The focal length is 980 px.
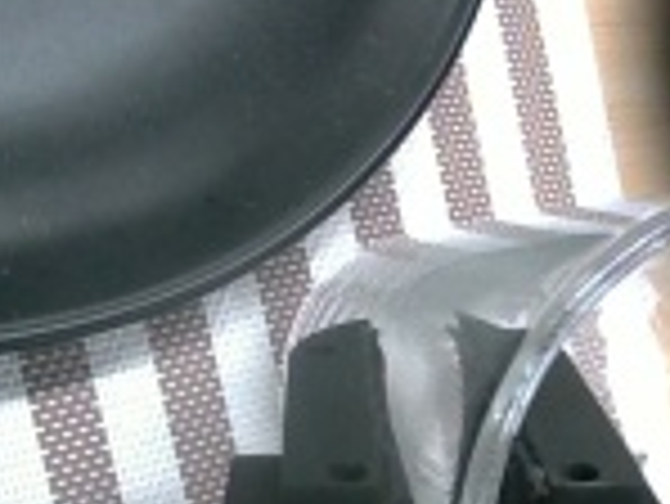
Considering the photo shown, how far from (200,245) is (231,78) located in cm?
3.4

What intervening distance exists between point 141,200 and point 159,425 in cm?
4.1

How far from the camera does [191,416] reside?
175mm

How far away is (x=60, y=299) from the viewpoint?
14.2 cm

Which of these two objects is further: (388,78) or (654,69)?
(654,69)

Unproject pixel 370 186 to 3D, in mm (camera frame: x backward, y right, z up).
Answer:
(-197, 7, 13)

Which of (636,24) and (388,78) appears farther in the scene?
(636,24)

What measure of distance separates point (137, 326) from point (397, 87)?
0.06 metres

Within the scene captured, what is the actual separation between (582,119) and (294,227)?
0.312ft

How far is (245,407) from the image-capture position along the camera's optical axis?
179 millimetres

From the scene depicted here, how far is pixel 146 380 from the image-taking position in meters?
0.17

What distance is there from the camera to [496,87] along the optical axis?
21.5 cm

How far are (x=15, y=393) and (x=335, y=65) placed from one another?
79mm

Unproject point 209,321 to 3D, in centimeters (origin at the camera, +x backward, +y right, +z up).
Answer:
(-17.8, -2.3, -1.3)

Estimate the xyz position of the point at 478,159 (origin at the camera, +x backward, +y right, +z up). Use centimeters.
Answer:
(-21.0, 3.0, 1.9)

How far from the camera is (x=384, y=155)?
0.17 meters

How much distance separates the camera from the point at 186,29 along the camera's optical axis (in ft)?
0.57

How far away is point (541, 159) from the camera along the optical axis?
218 millimetres

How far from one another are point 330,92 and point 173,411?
0.06 m

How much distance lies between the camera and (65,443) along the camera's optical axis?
16.4 centimetres
